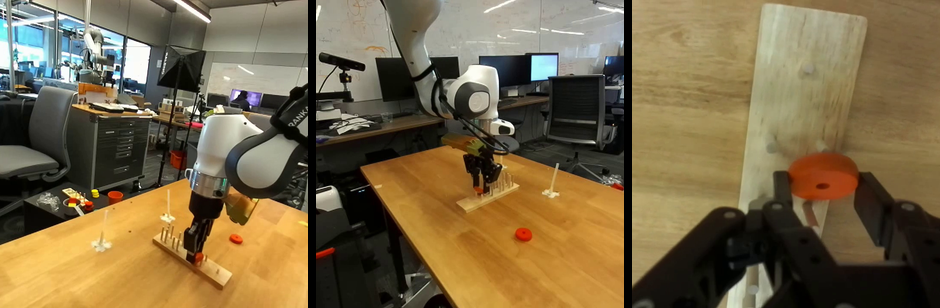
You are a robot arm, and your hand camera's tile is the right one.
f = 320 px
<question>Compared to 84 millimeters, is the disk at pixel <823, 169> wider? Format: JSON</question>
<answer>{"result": false}</answer>
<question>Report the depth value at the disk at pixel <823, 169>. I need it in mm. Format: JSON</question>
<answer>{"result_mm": 155}</answer>
